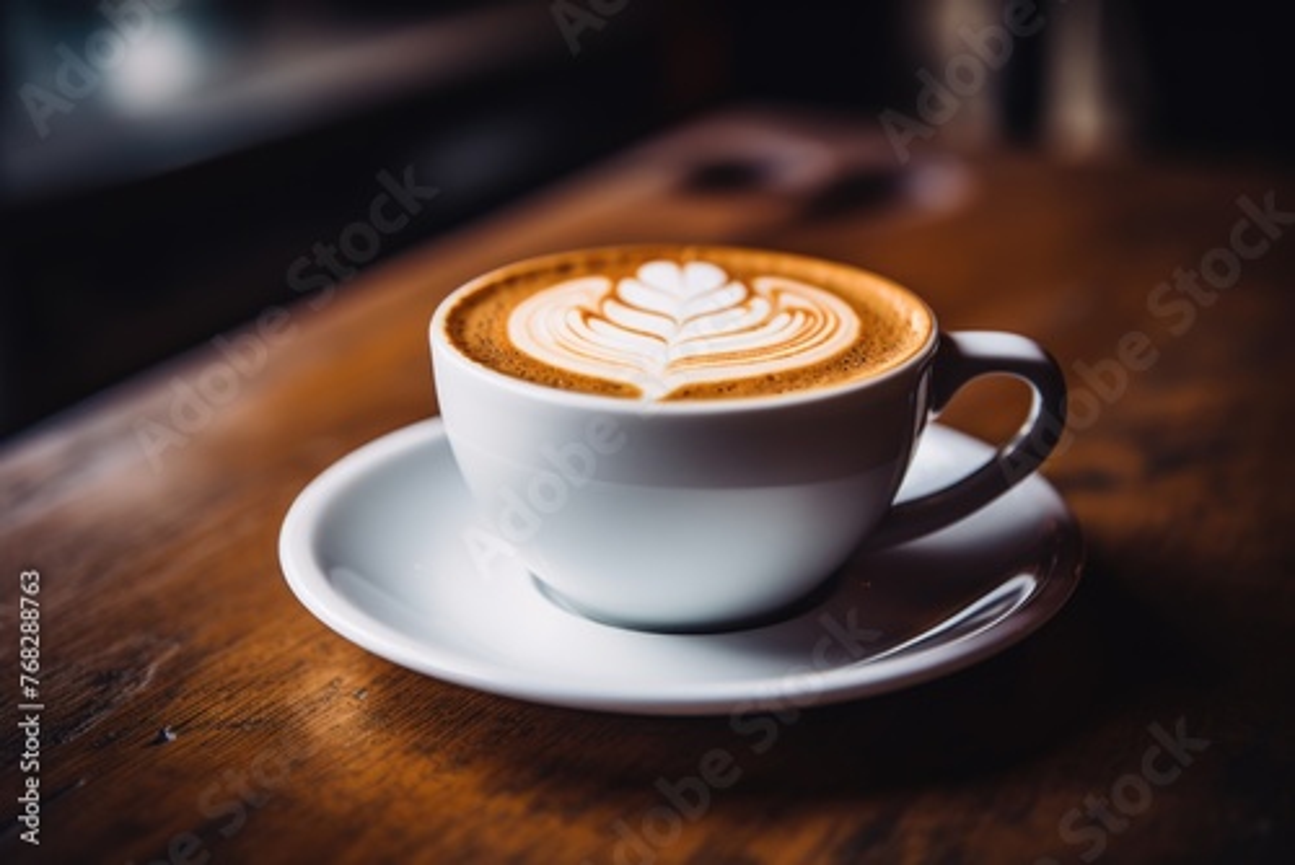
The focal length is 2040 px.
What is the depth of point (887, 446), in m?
0.389
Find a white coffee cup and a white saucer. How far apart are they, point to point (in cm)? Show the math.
White coffee cup: at (721, 475), depth ≈ 37.5 cm
White saucer: at (552, 653), depth ≈ 38.8 cm
Difference in the image plane ≈ 4.7 cm
Depth difference = 38.8 - 37.5 = 1.3 cm
Distance = sqrt(difference in the image plane^2 + depth difference^2) = sqrt(4.7^2 + 1.3^2) = 4.9 cm
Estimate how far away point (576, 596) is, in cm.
40.1
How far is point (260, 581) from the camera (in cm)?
43.0
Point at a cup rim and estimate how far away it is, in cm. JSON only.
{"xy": [666, 405], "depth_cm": 37.1}
